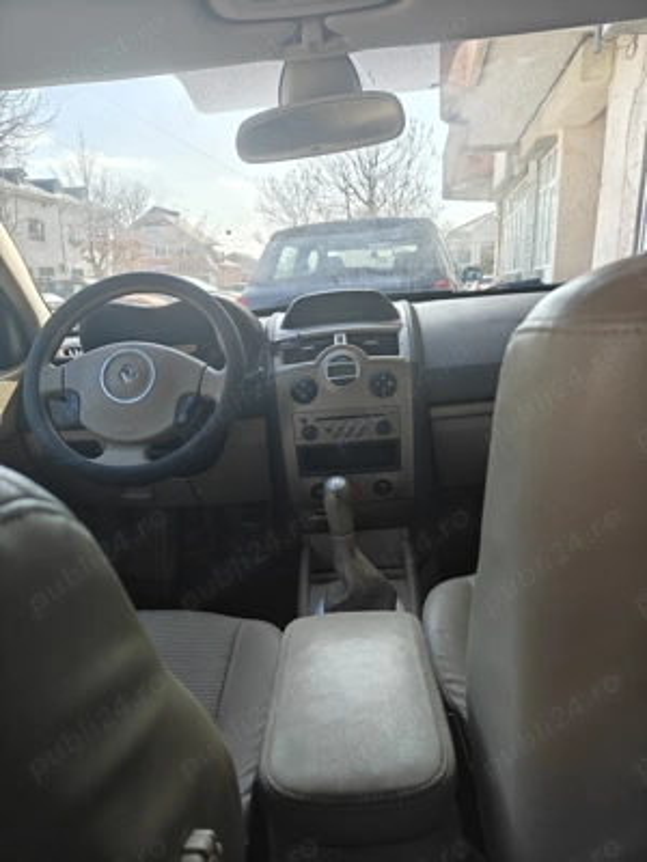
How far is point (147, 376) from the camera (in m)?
0.977
